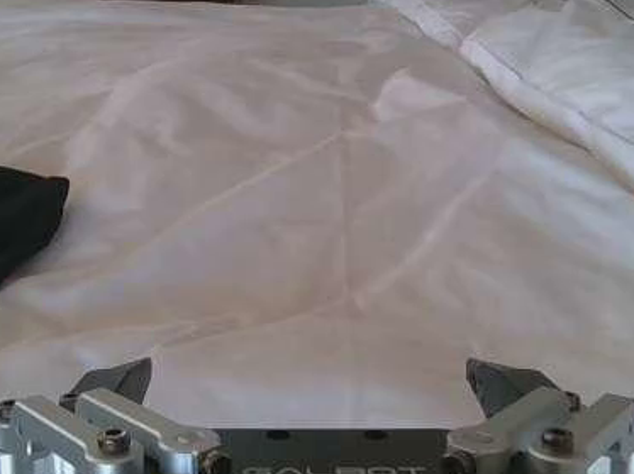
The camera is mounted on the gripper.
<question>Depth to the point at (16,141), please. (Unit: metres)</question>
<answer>0.611 m.</answer>
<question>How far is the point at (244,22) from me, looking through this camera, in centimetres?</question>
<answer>116.8 cm.</answer>
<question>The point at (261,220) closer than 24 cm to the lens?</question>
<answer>No.</answer>
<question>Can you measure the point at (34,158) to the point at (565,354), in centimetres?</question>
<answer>46.2 cm.</answer>
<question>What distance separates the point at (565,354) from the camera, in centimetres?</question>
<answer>35.2 cm.</answer>
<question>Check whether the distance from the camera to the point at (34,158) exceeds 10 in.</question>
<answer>Yes.</answer>
